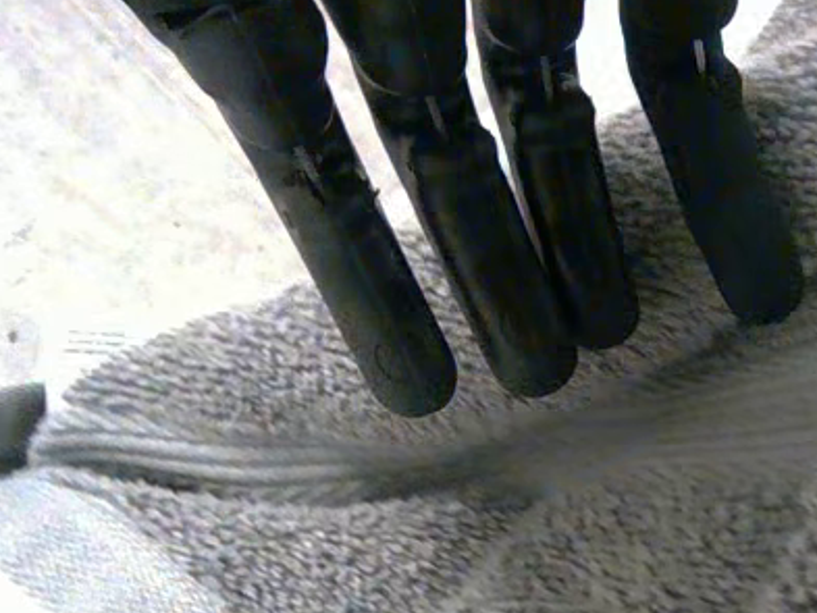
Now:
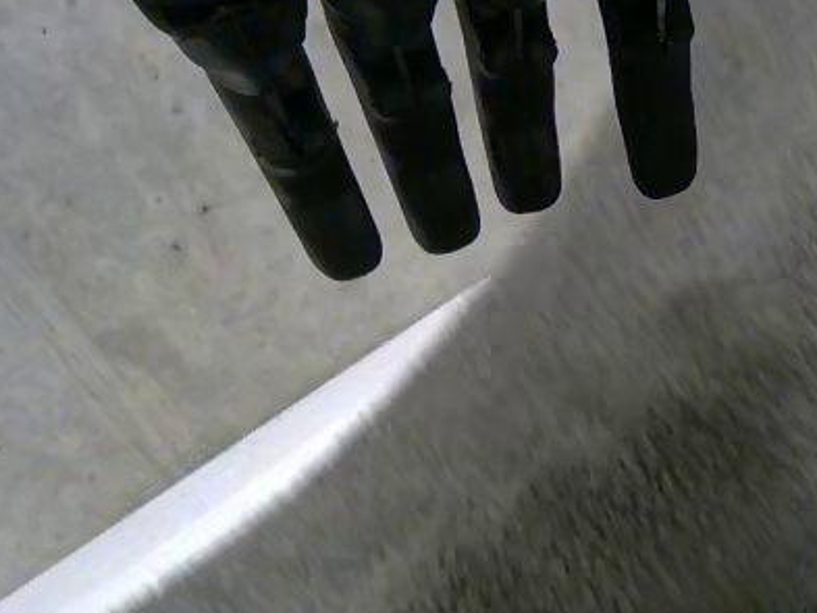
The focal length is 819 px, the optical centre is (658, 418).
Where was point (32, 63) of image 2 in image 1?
out of view
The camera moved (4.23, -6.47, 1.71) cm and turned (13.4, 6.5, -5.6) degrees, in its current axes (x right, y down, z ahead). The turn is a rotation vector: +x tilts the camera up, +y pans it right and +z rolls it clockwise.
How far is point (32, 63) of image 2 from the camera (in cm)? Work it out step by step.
In image 1: out of view, so can't triangulate
Estimated depth ≈ 57.7 cm
